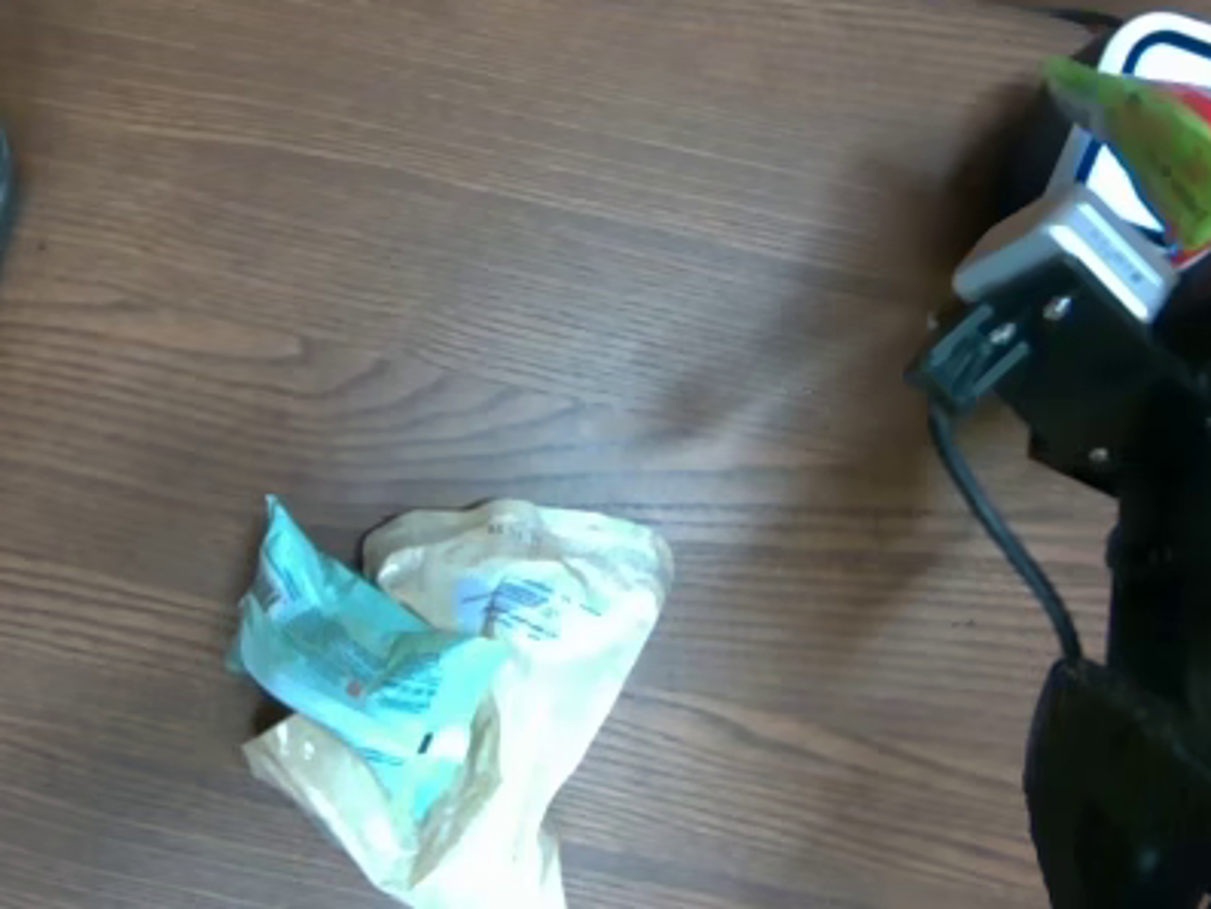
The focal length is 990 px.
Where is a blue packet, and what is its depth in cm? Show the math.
Location: (388, 678)
Opposite edges: (244, 594), (468, 737)
Apparent size = √((468 - 244)² + (737 - 594)²) = 266 px
Actual size ≈ 10.4 cm
Distance from the camera = focal length · actual size / apparent size = 990 · 10.4 / 266 = 38.7 cm
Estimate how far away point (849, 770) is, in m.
0.450
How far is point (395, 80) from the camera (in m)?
0.483
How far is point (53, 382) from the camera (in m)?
0.450
